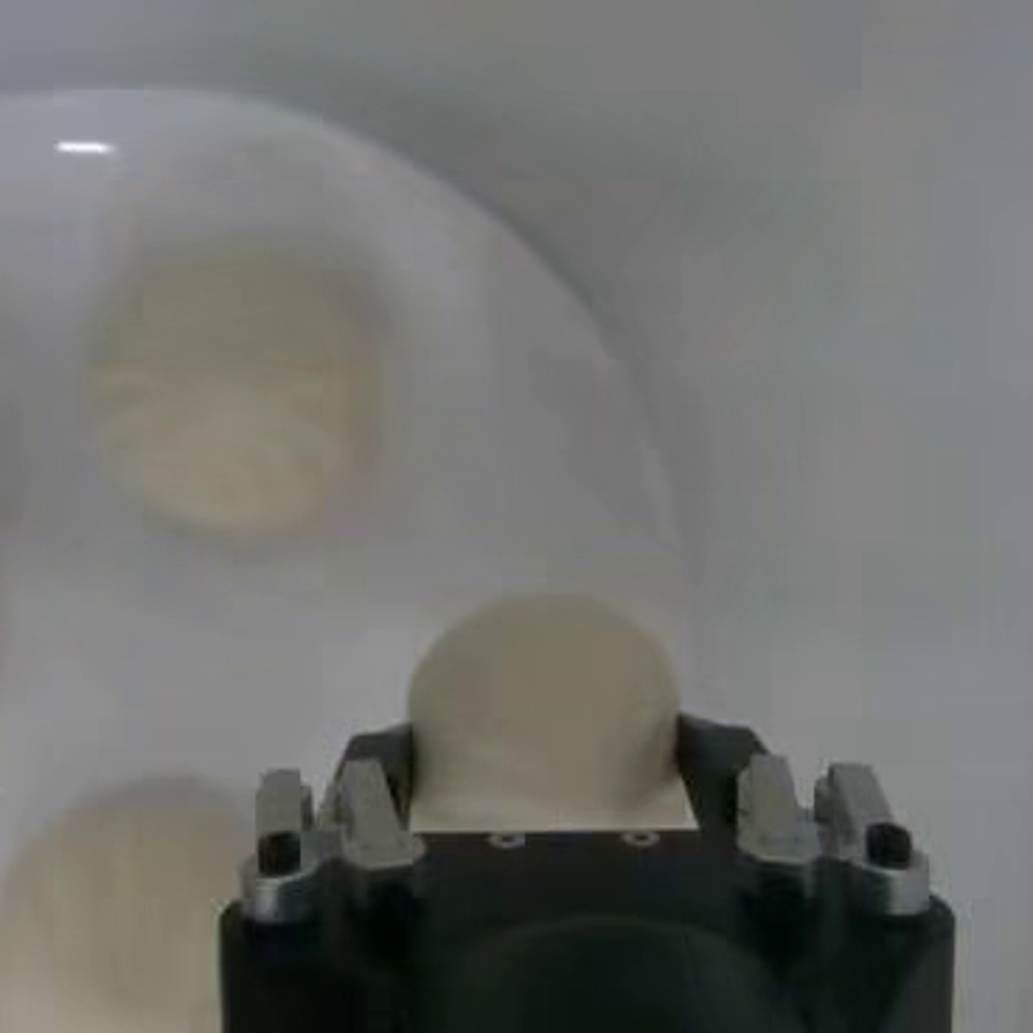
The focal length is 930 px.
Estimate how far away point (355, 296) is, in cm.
26.5
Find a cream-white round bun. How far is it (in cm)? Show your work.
Pixel: (231, 371)
Edges: (232, 251), (232, 531)
Size in the image = 531 - 251 = 280 px
Real size ≈ 7.8 cm
Depth = focal length · real size / size in the image = 930 · 7.8 / 280 = 25.9 cm
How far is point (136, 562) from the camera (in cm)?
25.7
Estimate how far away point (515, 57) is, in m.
0.285
